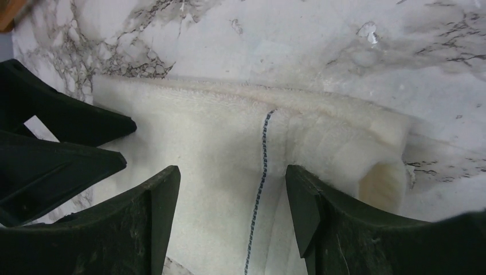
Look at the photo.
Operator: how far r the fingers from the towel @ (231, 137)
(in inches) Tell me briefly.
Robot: Roughly 1.2 in.
